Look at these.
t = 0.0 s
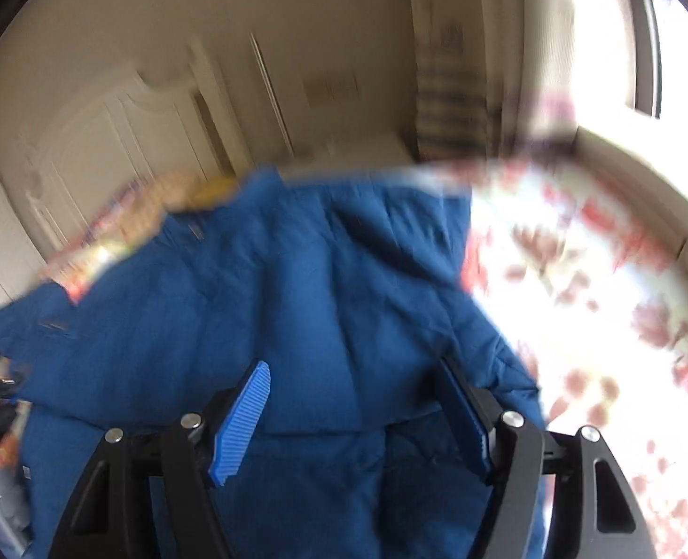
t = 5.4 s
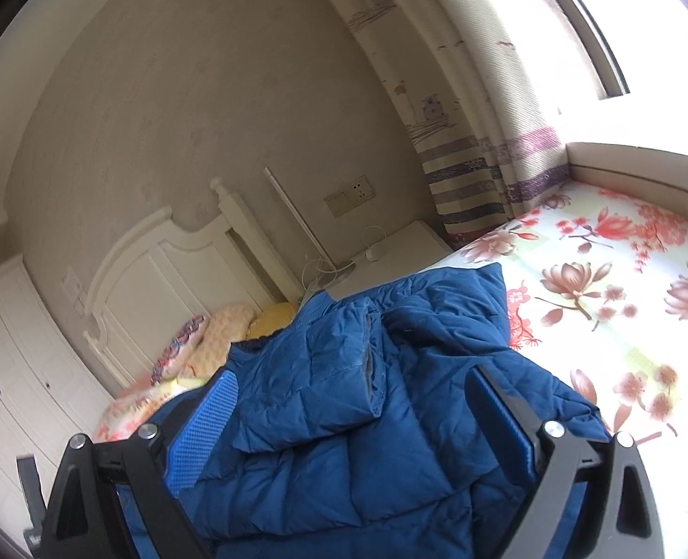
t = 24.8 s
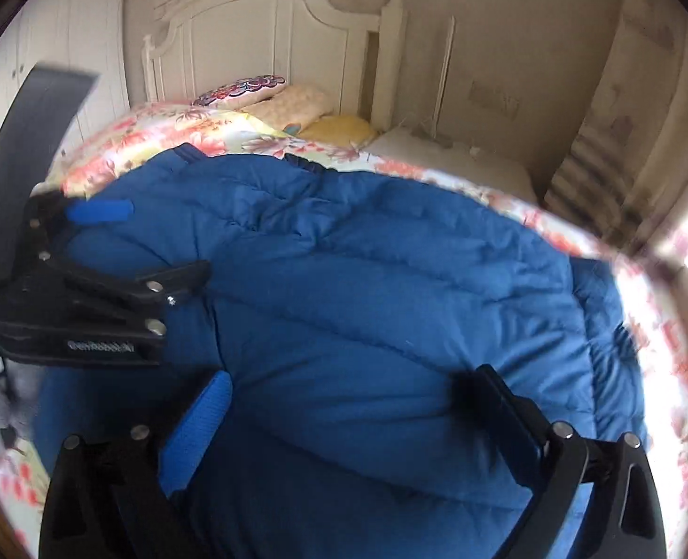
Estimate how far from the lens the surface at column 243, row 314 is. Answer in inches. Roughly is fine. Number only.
5
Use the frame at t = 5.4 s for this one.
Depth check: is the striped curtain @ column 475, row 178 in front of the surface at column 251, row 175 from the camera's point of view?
Yes.
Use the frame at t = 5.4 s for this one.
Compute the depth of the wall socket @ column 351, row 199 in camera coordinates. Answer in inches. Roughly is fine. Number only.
41
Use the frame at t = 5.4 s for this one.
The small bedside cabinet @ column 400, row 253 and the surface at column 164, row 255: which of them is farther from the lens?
surface at column 164, row 255
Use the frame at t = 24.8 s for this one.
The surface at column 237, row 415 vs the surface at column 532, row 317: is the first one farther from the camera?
No.
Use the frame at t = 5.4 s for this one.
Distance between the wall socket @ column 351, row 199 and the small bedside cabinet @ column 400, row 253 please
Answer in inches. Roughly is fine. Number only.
12
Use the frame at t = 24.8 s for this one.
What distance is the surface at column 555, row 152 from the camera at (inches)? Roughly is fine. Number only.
30
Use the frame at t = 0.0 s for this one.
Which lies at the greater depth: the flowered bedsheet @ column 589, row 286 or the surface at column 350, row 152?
surface at column 350, row 152
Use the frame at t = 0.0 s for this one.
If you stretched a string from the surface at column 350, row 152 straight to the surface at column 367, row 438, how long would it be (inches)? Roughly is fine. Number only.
33
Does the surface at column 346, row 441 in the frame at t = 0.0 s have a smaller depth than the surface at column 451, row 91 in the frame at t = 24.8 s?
Yes.
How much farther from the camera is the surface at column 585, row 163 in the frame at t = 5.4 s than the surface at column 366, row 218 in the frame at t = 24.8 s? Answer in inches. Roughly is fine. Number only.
4
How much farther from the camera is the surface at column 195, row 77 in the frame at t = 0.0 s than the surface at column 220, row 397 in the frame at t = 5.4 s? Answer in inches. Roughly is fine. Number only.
25
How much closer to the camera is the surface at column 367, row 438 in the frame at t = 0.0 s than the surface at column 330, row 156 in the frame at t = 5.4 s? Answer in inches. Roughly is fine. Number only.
34
